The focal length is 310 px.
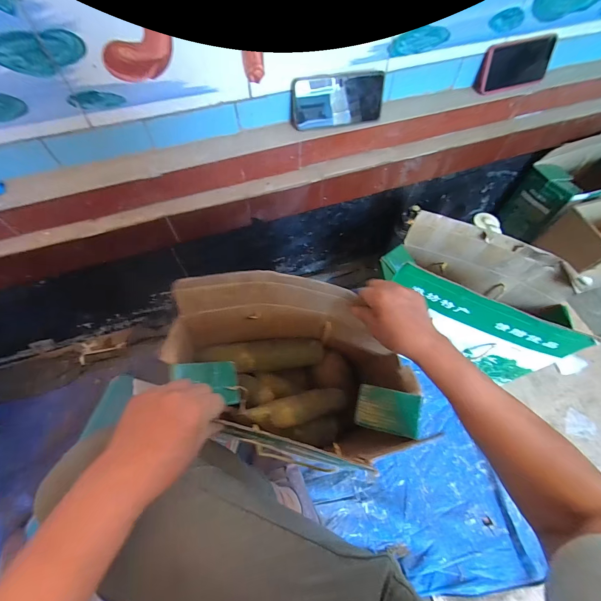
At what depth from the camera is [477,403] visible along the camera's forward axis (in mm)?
320

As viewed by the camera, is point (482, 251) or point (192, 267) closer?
point (482, 251)

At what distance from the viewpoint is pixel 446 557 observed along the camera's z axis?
0.628 meters

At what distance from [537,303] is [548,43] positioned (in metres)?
0.473

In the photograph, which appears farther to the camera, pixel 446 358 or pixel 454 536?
pixel 454 536

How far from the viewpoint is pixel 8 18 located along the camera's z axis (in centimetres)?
35.1

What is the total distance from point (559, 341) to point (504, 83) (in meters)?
0.485

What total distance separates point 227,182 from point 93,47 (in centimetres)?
23.7

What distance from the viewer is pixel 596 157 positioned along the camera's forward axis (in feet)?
2.667

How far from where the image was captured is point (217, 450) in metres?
0.411

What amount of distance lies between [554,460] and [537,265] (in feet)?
1.421

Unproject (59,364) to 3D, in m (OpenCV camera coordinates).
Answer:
(-0.605, 0.160, 0.784)

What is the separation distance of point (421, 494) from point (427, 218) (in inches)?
23.30

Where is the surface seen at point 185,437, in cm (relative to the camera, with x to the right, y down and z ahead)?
(-10.2, 12.1, 27.7)

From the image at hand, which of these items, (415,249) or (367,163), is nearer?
(367,163)

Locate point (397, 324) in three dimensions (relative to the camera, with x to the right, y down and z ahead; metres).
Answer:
(0.114, 0.029, 0.367)

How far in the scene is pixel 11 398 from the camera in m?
0.756

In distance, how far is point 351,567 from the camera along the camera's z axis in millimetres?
333

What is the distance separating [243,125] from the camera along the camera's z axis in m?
0.531

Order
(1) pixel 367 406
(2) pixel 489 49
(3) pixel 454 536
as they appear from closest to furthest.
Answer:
(1) pixel 367 406, (2) pixel 489 49, (3) pixel 454 536

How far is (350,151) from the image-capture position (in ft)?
1.958

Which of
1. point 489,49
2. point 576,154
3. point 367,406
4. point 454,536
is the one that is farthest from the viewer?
point 576,154

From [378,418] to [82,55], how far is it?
0.636 meters
